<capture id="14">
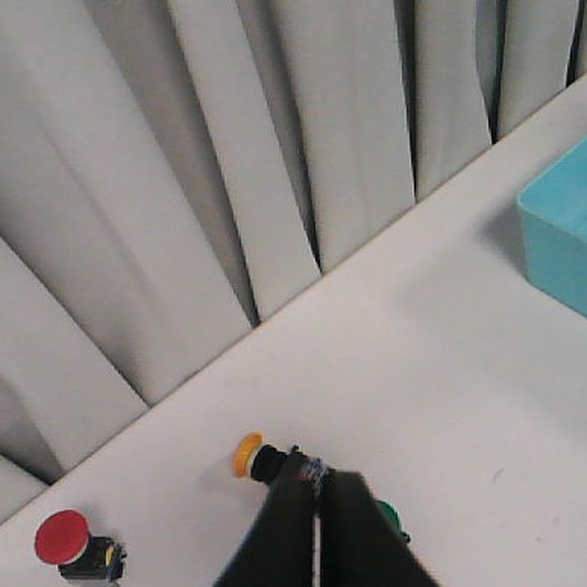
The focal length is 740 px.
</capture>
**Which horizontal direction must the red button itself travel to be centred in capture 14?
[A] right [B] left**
A

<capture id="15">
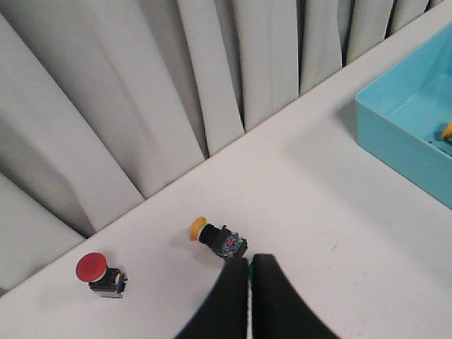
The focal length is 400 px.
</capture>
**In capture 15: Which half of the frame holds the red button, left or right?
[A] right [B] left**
B

